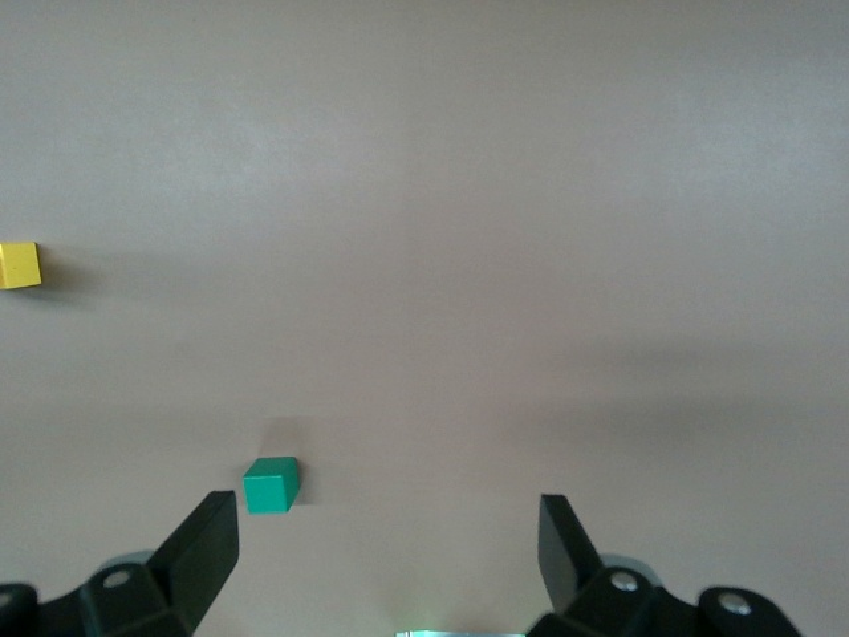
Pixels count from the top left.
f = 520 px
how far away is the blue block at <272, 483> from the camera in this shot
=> 59.8 cm.
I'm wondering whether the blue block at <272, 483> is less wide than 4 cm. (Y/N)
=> N.
